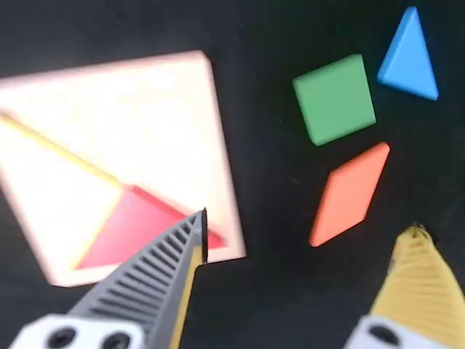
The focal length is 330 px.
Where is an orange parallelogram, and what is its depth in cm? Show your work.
Location: (350, 193)
Edge pixels: (325, 185), (370, 202)
Size in pixels = √((370 − 325)² + (202 − 185)²) = 48 px
Actual size ≈ 2.9 cm
Distance from the camera = focal length × actual size ÷ size in pixels = 330 × 2.9 ÷ 48 = 19.9 cm
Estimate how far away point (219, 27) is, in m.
0.154
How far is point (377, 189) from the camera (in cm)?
19.0
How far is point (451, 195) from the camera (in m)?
0.193
